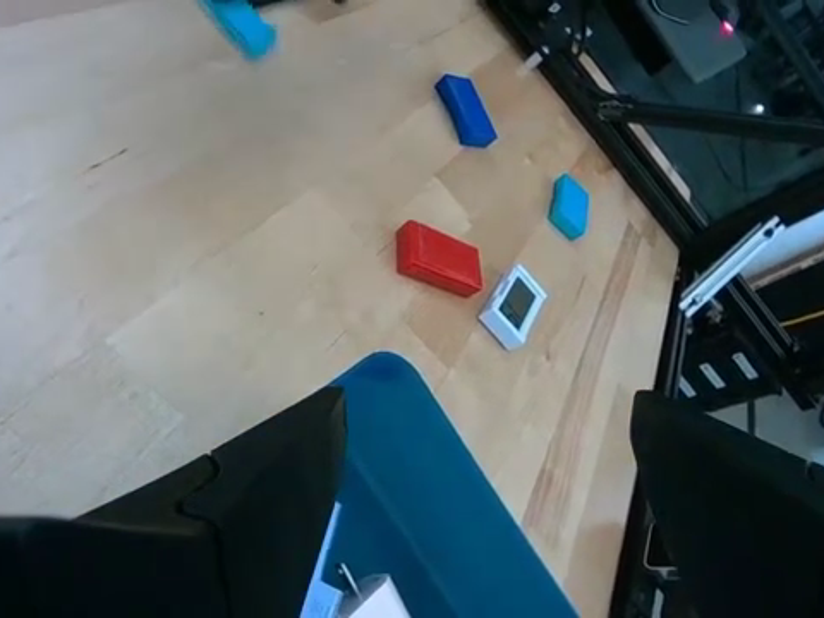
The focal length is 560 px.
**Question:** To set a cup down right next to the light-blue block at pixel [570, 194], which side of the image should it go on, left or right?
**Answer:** Right

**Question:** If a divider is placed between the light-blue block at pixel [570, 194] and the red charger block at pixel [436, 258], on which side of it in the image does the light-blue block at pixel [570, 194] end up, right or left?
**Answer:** Right

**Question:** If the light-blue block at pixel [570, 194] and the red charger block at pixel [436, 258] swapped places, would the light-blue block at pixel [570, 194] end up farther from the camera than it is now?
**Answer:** No

